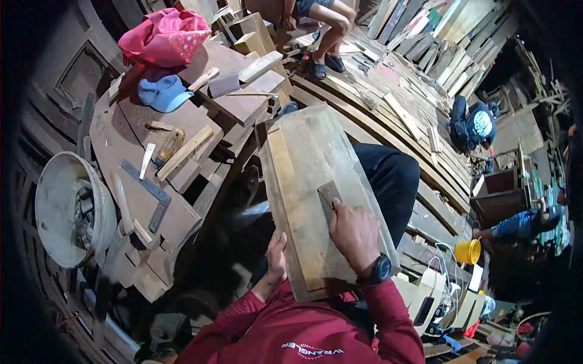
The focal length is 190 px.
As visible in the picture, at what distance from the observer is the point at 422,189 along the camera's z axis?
1471mm

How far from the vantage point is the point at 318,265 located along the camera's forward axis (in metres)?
0.41

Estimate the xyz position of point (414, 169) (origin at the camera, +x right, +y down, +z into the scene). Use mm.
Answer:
(319, -24, 440)

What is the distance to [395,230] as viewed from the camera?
43.1cm

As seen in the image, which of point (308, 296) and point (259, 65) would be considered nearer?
point (308, 296)

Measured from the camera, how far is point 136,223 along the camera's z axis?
0.36 meters

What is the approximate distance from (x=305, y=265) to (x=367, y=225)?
0.663ft

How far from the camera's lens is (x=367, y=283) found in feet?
0.91

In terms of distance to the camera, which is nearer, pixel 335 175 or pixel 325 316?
pixel 325 316

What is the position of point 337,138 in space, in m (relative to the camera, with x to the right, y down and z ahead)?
(0.117, -0.121, 0.539)

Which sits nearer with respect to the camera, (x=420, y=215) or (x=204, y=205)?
(x=204, y=205)

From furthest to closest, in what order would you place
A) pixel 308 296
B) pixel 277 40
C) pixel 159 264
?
1. pixel 277 40
2. pixel 159 264
3. pixel 308 296

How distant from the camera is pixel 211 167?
2.209ft

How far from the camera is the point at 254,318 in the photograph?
14.43 inches

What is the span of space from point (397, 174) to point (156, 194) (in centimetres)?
64.7

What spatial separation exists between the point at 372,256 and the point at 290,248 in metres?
0.23

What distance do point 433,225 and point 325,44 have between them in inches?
74.39

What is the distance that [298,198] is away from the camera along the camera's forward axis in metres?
0.49

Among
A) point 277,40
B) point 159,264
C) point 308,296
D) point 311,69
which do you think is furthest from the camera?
point 311,69

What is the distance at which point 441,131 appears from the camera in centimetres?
182.9

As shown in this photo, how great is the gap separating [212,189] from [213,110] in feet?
0.98

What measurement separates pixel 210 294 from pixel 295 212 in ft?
2.53

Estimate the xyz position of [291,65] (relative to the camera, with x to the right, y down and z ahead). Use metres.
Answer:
(-0.067, -1.073, 1.532)
